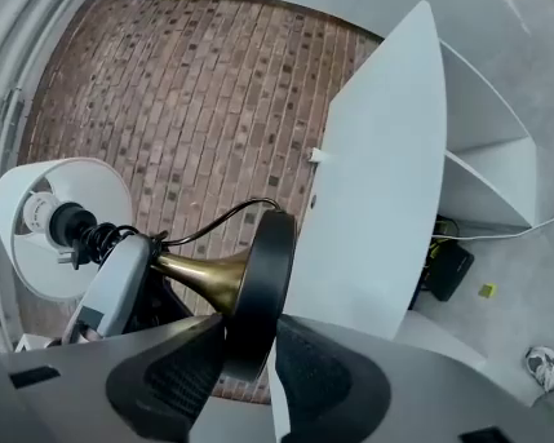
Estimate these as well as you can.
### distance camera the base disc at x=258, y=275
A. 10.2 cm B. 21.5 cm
A

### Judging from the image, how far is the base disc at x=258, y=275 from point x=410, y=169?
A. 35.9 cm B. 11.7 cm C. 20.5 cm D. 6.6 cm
A

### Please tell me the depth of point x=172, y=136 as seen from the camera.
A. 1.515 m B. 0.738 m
B

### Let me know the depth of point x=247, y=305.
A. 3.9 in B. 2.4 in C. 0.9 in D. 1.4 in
A

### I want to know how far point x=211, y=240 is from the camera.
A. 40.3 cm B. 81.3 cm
B

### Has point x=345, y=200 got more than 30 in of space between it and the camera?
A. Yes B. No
B

